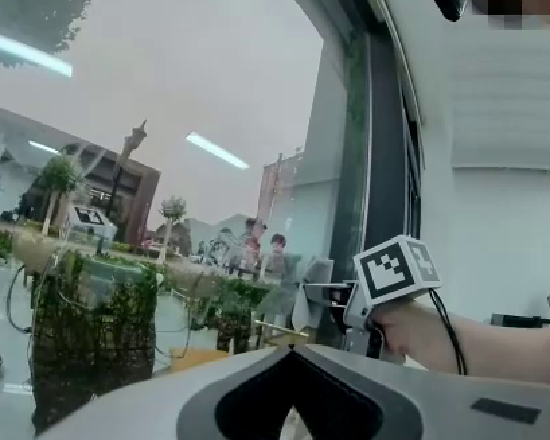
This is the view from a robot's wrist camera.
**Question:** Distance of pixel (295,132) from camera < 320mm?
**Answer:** no

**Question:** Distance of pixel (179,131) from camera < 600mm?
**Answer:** yes

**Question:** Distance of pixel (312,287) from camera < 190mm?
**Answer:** no

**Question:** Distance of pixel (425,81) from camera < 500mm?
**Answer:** no

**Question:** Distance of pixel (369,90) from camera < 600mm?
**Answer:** no

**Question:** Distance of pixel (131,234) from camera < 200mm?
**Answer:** no

